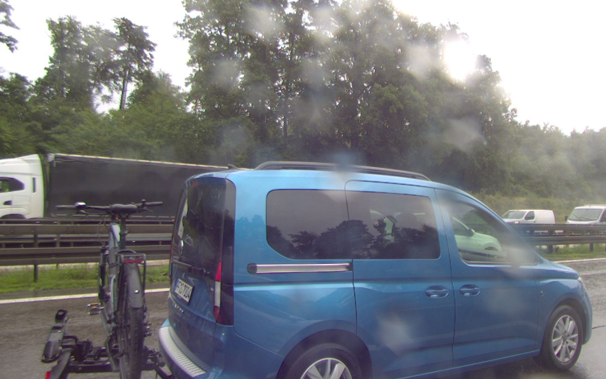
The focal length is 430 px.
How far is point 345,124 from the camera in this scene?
48.0m

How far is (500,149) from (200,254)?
7171cm

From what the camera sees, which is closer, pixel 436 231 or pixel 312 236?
pixel 312 236

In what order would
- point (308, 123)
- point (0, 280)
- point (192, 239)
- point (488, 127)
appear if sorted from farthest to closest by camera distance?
point (488, 127)
point (308, 123)
point (0, 280)
point (192, 239)

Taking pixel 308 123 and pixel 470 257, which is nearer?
pixel 470 257

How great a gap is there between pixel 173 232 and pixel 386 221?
1.53m

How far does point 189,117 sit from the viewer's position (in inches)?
1669

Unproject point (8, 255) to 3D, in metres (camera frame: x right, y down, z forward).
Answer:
(-5.42, 1.18, 8.08)

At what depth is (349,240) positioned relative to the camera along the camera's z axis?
9.39 feet

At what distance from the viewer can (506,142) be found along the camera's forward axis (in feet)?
245

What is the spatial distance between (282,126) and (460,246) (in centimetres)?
4943

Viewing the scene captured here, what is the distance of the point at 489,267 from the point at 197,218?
98.0 inches

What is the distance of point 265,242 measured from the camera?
2.70 meters

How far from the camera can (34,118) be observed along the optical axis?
194 feet

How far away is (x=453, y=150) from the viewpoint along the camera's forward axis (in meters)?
61.0

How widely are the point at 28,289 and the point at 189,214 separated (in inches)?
284

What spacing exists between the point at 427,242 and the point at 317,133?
1979 inches

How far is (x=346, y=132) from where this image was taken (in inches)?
1940

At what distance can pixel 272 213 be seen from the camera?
2.73 m

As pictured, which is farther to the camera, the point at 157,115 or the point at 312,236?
the point at 157,115

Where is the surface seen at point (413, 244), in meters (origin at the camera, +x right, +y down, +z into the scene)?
(0.84, 0.40, 3.17)

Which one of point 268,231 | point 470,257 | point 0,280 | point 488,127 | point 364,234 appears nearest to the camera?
point 268,231

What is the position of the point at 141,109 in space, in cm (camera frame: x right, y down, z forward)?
(-1711, -813, 4659)
